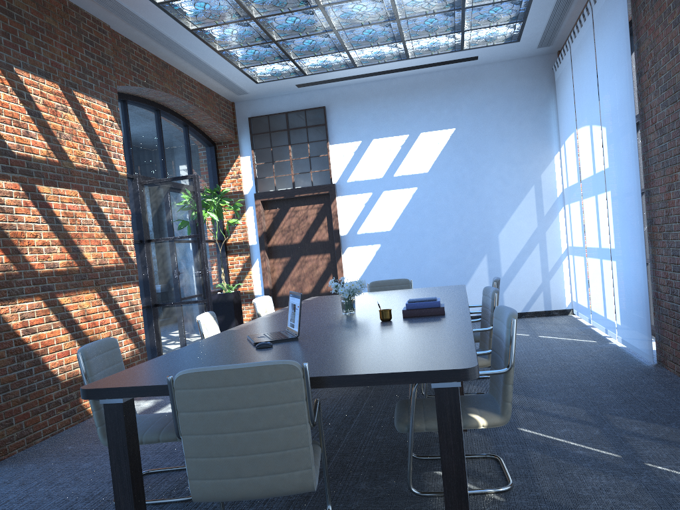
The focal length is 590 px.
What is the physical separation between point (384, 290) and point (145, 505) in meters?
4.67

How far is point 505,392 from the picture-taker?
301cm

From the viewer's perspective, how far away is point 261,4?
6274 mm

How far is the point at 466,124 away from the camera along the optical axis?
30.3 feet

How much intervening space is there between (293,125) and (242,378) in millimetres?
8037

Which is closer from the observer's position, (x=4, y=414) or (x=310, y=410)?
(x=310, y=410)

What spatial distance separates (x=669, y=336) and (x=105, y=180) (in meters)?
5.56

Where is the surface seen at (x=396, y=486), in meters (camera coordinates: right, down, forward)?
(0.31, 1.15, 3.25)

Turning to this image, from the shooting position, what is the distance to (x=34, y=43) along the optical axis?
5.18m

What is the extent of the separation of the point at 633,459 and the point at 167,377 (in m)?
2.60

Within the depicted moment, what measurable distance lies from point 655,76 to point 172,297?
580 centimetres

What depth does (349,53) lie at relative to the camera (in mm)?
8063

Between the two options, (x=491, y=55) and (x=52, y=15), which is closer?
(x=52, y=15)

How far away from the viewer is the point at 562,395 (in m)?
4.72

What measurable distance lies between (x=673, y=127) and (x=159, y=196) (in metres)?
5.72

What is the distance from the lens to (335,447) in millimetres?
3999

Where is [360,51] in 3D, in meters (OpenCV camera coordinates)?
(0.28, -3.10, 8.04)

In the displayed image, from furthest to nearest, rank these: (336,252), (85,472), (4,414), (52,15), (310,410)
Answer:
(336,252) → (52,15) → (4,414) → (85,472) → (310,410)

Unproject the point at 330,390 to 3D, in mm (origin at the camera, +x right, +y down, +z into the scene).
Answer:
(-92, 1079, 5651)

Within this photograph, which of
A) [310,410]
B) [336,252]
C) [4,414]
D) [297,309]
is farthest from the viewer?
[336,252]

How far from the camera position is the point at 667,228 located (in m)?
4.91

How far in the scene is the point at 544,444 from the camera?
12.0 feet

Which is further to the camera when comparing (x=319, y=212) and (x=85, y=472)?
(x=319, y=212)
